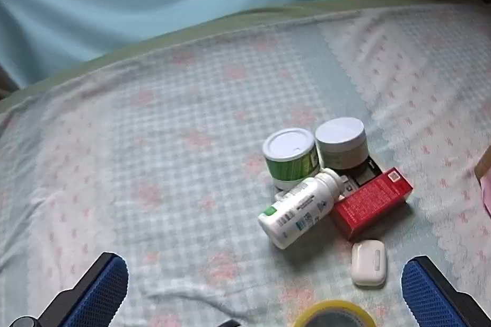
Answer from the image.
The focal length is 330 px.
To set a sponge in the opposite half of the image from the yellow tape roll, should the robot put it in the right or left half?
Left
Should a planner that only sees the right half of the picture be able to grasp the yellow tape roll?
Yes
Suppose the gripper picks items starting from the bottom of the frame and working up. Which of the yellow tape roll or the white pill bottle near [303, 206] does it pick first?
The yellow tape roll
Starting from the centre of the picture, which direction leads away from the red box near [356, 211], right or left?
Left
In pixel coordinates where y counts downward from the top row, which of the white pill bottle near [303, 206] or the yellow tape roll has the larger y value?
The yellow tape roll
From the point of view of a person staring straight into this camera, is the red box near [356, 211] toward their right or left?
Left
